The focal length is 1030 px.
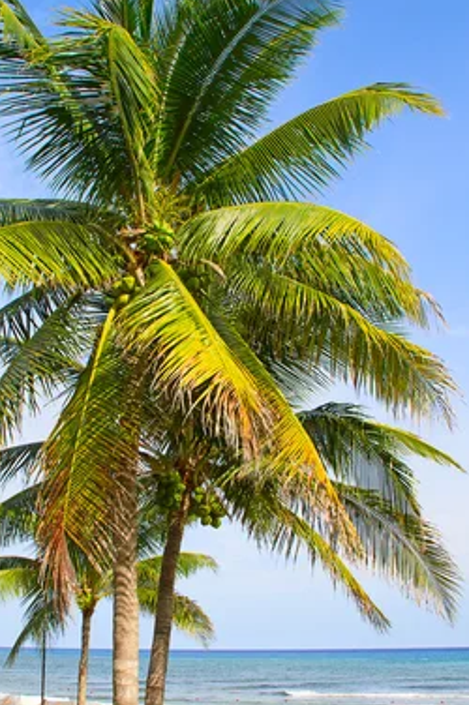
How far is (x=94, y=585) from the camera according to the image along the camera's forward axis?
1670 centimetres

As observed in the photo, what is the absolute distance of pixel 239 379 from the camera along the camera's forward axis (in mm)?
6718

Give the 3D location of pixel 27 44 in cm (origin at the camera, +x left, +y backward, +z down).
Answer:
(157, -778, -235)

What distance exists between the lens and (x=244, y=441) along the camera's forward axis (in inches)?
268

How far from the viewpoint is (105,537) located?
7.38m

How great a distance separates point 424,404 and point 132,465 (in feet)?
8.11

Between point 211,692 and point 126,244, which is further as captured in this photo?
point 211,692

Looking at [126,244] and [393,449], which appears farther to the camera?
[393,449]

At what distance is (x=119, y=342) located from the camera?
7.59 metres

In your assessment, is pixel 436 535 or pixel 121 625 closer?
pixel 121 625

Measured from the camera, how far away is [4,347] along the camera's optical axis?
8722 millimetres

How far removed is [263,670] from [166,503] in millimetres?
74346

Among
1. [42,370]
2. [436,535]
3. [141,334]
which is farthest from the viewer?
[436,535]

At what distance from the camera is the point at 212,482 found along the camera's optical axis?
29.7 ft

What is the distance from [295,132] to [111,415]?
2.81 m

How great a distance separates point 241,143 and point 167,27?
3.80 ft

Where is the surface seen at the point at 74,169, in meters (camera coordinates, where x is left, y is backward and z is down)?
(1.35, -8.63, -1.54)

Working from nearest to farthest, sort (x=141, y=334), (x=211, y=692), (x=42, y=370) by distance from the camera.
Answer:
(x=141, y=334)
(x=42, y=370)
(x=211, y=692)

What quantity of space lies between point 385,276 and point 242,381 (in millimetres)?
1780

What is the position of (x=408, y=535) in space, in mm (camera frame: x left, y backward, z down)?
(-1646, -9929, 1738)

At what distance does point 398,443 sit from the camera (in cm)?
995

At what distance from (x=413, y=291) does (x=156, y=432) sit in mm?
2421

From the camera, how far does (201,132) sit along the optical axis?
851cm
